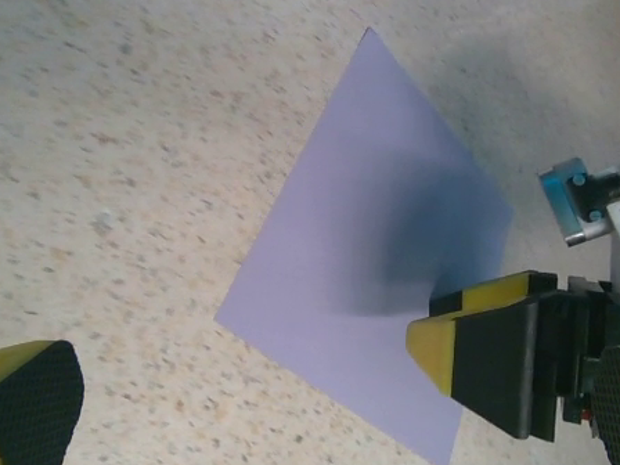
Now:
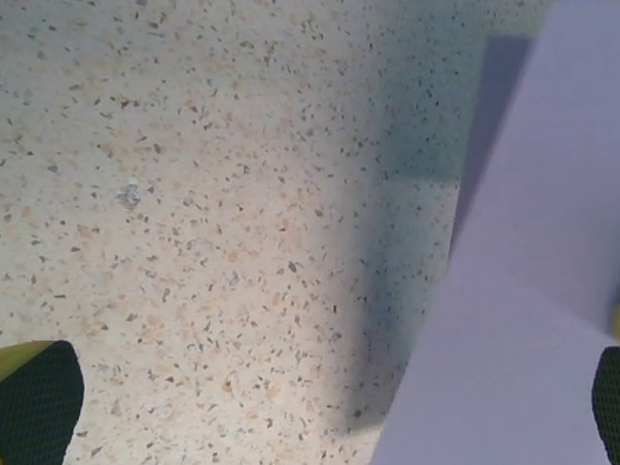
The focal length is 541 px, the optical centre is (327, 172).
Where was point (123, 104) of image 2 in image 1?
[103, 141]
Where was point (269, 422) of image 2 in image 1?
[215, 443]
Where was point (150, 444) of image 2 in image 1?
[103, 458]
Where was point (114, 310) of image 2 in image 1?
[79, 328]
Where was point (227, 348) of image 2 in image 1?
[181, 369]
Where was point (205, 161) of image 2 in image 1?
[172, 196]
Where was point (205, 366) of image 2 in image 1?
[160, 385]
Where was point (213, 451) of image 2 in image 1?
out of view
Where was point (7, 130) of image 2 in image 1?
out of view
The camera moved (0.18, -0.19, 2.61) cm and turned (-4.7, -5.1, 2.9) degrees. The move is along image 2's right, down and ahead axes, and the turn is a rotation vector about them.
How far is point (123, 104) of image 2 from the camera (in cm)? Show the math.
Same point in image 1: (103, 141)
Lens distortion: small
Corrected for the turn = (103, 141) rotated by (4.7, 5.1, -2.9) degrees = (154, 108)
Disparity in x = 154 − 123 = 31 px
Pixels from centre = 154 − 327 = -173 px
Depth = (focal length × move right − pixels from centre × move ahead) ÷ disparity = (541 × 0.18 − (-173) × 2.61) ÷ 31 = (97.38 − (-451.53)) ÷ 31 = 548.91 ÷ 31 = 17.7 cm
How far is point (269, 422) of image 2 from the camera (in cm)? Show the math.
Same point in image 1: (215, 443)
Lens distortion: small
Corrected for the turn = (215, 443) rotated by (4.7, 5.1, -2.9) degrees = (280, 390)
Disparity in y = 390 − 422 = -32 px
Pixels from centre = 390 − 172 = 218 px
Depth = (focal length × move down − pixels from centre × move ahead) ÷ disparity = (541 × (-0.19) − 218 × 2.61) ÷ (-32) = (-102.79 − 568.98) ÷ (-32) = -671.77 ÷ (-32) = 21.0 cm
